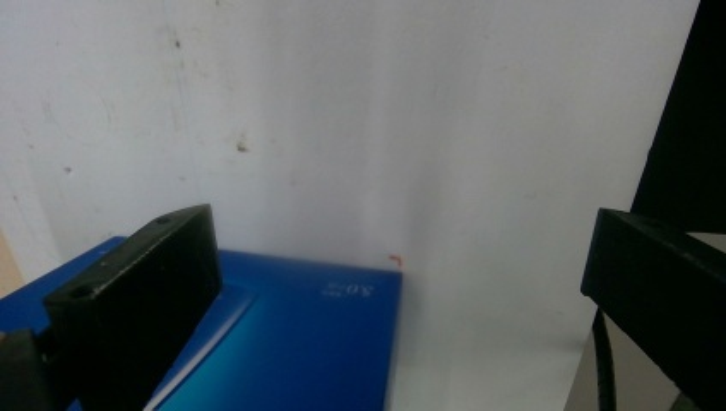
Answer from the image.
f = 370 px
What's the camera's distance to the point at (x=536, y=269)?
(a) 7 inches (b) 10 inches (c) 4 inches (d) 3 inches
(b)
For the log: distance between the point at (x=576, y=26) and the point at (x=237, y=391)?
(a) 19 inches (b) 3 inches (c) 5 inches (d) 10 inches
(d)
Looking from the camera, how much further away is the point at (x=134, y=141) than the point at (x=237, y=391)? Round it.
4 inches
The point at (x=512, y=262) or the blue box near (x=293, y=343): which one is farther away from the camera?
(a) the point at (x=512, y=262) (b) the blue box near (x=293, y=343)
(a)
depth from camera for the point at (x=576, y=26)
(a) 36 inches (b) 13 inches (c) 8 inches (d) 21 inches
(c)
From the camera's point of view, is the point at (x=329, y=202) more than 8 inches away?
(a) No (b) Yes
(b)
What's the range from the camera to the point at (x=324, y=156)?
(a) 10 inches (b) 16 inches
(a)
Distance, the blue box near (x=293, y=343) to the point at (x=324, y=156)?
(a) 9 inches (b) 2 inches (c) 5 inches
(c)
